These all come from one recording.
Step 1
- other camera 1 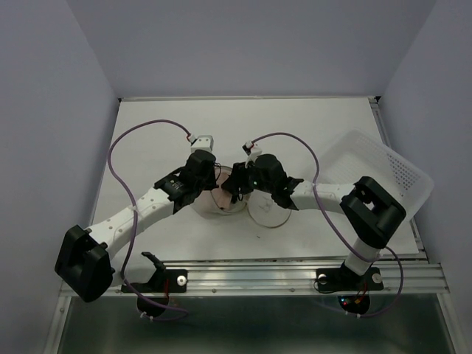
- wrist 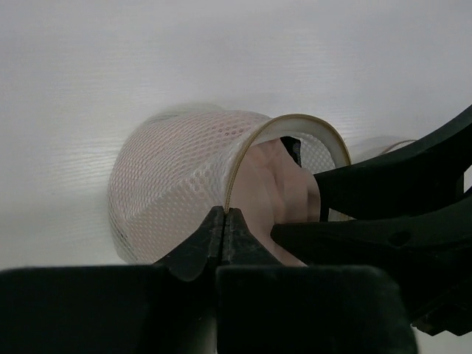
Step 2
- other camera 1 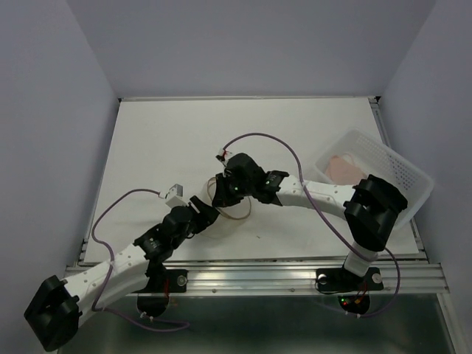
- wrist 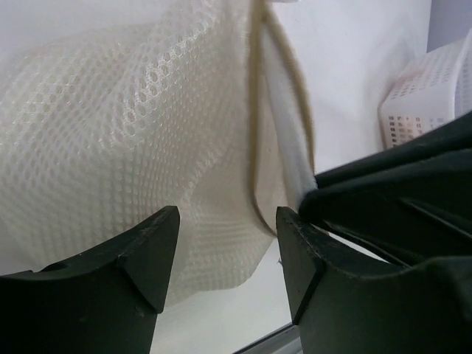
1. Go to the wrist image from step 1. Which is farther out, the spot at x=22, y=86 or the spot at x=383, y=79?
Farther: the spot at x=383, y=79
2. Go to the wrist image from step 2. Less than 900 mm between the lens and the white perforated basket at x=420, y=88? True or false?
true
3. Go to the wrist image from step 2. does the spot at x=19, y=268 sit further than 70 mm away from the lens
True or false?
true
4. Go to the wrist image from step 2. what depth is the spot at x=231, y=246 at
The camera is 203 mm from the spot at x=231, y=246.
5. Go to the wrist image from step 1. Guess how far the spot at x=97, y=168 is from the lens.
Somewhere near 257 mm.
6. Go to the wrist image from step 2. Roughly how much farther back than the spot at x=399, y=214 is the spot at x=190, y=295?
Roughly 89 mm farther from the camera.
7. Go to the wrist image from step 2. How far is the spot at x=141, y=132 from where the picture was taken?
It's roughly 126 mm from the lens.
